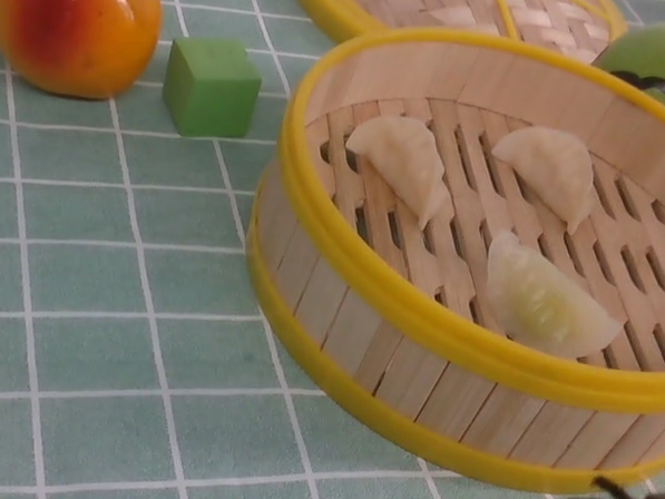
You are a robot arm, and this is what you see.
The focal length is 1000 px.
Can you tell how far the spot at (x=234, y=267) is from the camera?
43.6 cm
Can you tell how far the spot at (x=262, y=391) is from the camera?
39.2 cm
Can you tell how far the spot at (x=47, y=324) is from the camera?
38.0 cm
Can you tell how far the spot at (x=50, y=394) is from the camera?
35.7 cm
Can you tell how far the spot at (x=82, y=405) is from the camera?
35.8 cm
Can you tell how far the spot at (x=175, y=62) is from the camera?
48.6 cm
